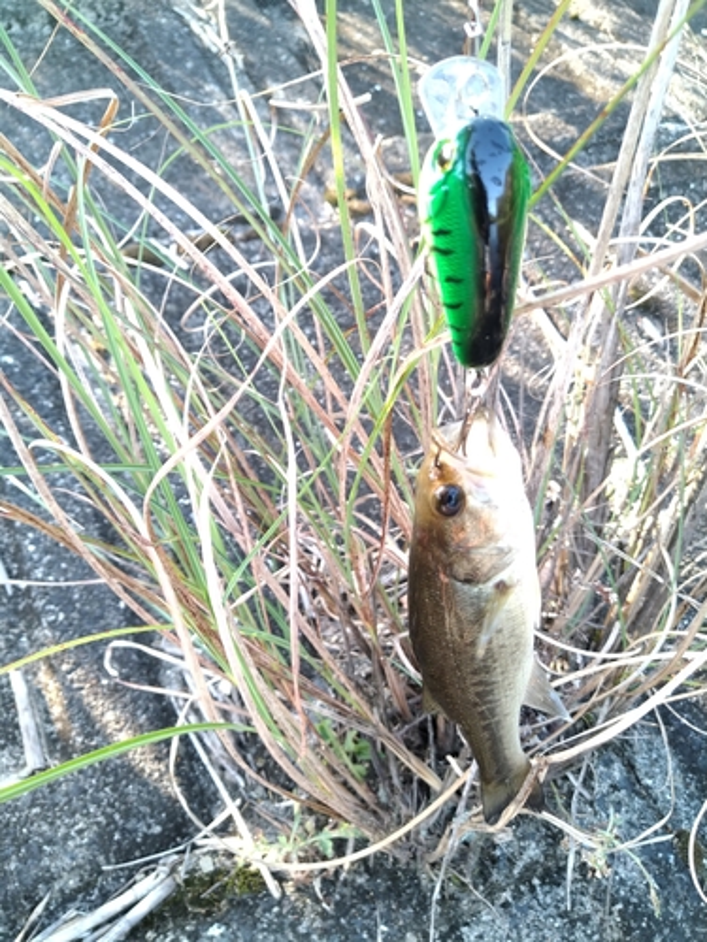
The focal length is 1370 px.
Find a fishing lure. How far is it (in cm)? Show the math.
Position in the image: (476, 232)
Edge pixels: (476, 119), (477, 368)
Size in the image = sqrt((477 - 476)^2 + (368 - 119)^2) = 249 px
Physical size: about 5.7 cm
Depth = focal length * physical size / size in the image = 1370 * 5.7 / 249 = 31.4 cm
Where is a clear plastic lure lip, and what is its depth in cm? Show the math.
Position in the image: (460, 93)
Edge pixels: (425, 108), (500, 76)
Size in the image = sqrt((500 - 425)^2 + (108 - 76)^2) = 82 px
Physical size: about 2.0 cm
Depth = focal length * physical size / size in the image = 1370 * 2.0 / 82 = 33.4 cm
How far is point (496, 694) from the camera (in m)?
0.471
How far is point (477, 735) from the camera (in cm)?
49.0
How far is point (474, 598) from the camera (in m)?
0.446
